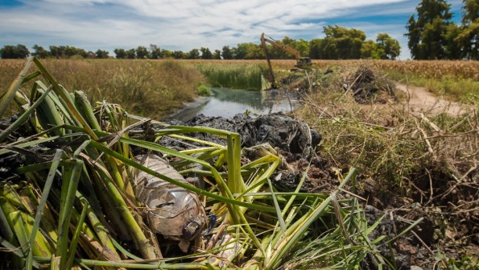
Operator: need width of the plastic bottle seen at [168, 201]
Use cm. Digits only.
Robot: 12.2
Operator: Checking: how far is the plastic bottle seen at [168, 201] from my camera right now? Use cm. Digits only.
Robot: 77.6
